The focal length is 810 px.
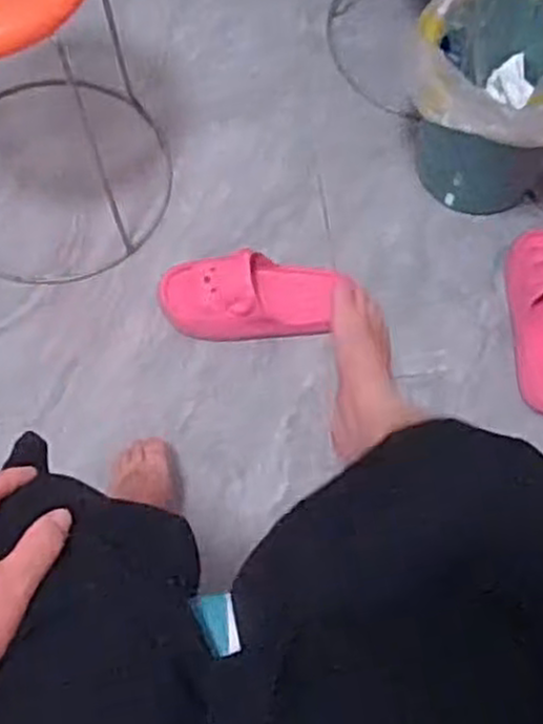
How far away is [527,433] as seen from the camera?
1078 mm

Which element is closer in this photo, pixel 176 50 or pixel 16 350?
pixel 16 350

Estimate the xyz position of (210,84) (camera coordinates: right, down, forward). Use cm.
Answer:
(-9.6, -43.8, 128.5)

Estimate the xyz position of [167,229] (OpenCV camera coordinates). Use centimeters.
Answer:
(-15.2, -19.4, 118.9)

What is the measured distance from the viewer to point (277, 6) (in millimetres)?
1397

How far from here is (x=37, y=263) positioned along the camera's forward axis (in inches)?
46.31

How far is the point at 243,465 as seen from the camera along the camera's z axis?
105.6cm

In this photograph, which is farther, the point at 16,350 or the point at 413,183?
the point at 413,183

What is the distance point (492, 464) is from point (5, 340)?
0.790 meters

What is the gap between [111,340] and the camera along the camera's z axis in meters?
1.127

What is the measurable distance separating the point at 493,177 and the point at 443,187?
0.075 m

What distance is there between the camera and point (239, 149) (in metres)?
1.246

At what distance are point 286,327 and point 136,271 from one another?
0.801 feet

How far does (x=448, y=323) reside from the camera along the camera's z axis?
114.7 centimetres

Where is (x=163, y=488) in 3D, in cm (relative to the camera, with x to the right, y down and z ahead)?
(-12.5, 14.7, 93.4)

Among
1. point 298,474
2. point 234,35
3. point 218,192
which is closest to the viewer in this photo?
point 298,474

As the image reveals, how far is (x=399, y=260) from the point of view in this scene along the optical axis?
1.204 m

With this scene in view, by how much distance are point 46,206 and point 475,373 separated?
0.669 meters

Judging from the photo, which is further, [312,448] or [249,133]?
[249,133]

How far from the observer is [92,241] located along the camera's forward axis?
3.902 feet

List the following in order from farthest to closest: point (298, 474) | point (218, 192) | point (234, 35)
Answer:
point (234, 35), point (218, 192), point (298, 474)

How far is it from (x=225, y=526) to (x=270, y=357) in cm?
23.9

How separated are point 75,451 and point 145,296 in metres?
0.245
